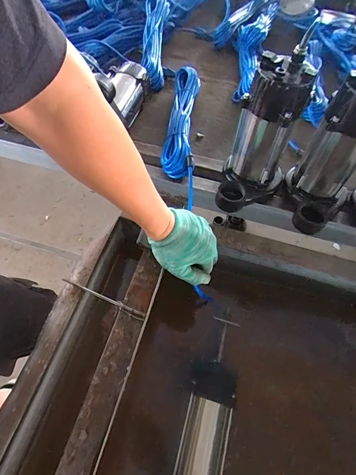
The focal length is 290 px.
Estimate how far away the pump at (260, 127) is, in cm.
51.6
